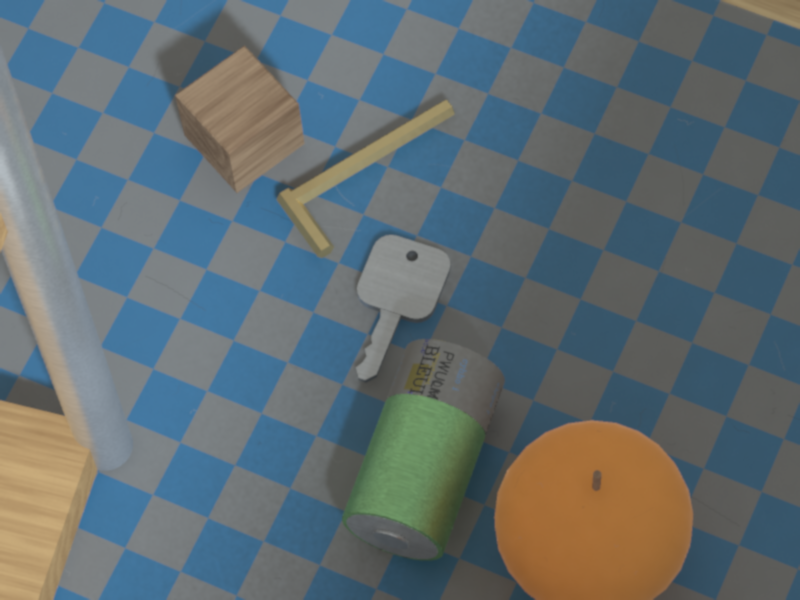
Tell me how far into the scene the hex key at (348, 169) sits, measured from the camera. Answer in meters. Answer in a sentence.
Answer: From the lens, the hex key at (348, 169) is about 0.885 m away.
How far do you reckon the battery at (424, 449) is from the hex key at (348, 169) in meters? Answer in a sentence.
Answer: The segment joining the battery at (424, 449) and the hex key at (348, 169) has a length of 0.118 m.
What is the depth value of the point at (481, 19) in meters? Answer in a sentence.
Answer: Relative to the camera, the point at (481, 19) sits at a depth of 0.914 m.
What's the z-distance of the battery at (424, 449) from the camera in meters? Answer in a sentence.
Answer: The range from the camera to the battery at (424, 449) is 0.812 m.
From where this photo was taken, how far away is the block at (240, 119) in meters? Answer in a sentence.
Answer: The depth at the block at (240, 119) is 0.868 m.
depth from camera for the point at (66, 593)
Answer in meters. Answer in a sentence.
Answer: The estimated depth of the point at (66, 593) from the camera is 0.831 m.
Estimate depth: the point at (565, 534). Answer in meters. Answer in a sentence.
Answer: The point at (565, 534) is at a depth of 0.779 m.
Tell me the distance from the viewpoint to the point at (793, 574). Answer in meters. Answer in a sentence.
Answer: The estimated depth of the point at (793, 574) from the camera is 0.825 m.
